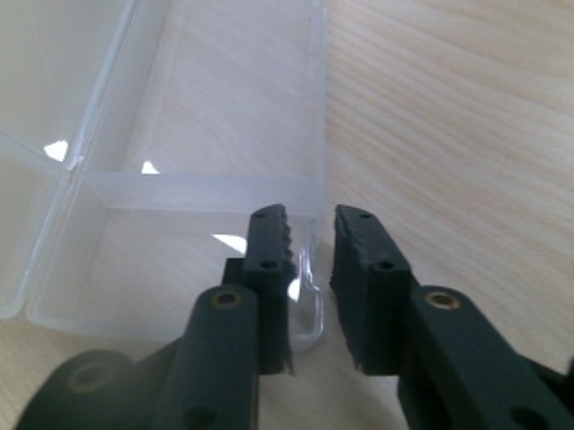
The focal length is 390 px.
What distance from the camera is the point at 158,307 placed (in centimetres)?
9.5

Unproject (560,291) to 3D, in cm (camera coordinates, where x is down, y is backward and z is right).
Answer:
(2.2, -11.4, 7.9)

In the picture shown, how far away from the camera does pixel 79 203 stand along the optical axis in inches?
4.52

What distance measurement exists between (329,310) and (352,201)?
0.146ft

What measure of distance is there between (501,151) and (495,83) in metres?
0.03

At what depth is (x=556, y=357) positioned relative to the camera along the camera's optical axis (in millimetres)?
105

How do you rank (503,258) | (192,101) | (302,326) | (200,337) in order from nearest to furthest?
1. (200,337)
2. (302,326)
3. (503,258)
4. (192,101)

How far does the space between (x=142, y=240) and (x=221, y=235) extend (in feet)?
0.07

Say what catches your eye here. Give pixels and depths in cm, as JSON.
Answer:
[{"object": "case", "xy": [192, 180], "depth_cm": 12.0}]

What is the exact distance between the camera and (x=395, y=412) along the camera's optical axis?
0.10 meters

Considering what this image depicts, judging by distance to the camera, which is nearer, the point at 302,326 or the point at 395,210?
the point at 302,326

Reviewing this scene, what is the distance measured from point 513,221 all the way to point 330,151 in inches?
2.45

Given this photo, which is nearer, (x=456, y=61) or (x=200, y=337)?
(x=200, y=337)

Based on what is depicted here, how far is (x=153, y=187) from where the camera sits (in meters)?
0.12

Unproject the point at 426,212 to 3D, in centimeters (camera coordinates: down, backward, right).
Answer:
(-0.1, -12.6, 4.4)

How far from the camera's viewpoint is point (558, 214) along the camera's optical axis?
12.5 centimetres

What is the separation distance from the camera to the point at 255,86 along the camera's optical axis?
15.1cm

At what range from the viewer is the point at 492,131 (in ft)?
0.46
